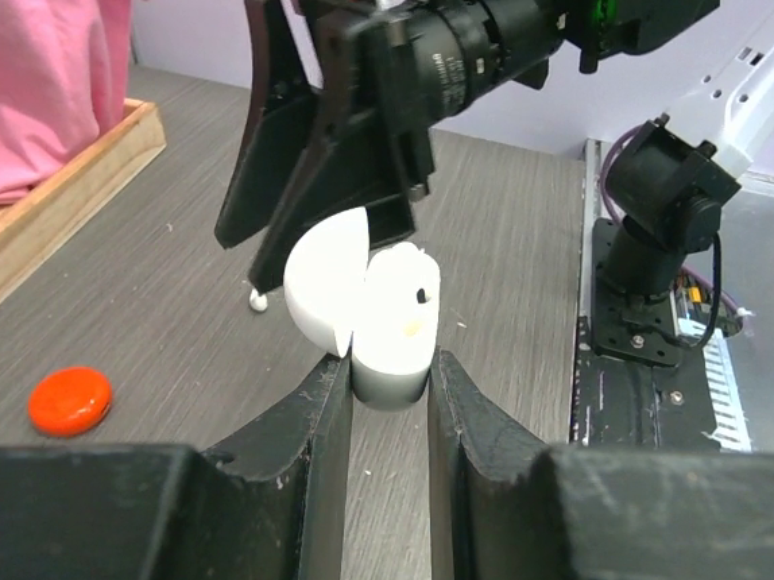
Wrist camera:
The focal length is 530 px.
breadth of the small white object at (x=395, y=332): 0.019m.
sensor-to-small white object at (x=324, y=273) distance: 0.130m.
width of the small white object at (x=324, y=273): 0.020m.
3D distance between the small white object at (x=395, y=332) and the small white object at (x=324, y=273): 0.023m.
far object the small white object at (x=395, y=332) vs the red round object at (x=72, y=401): The red round object.
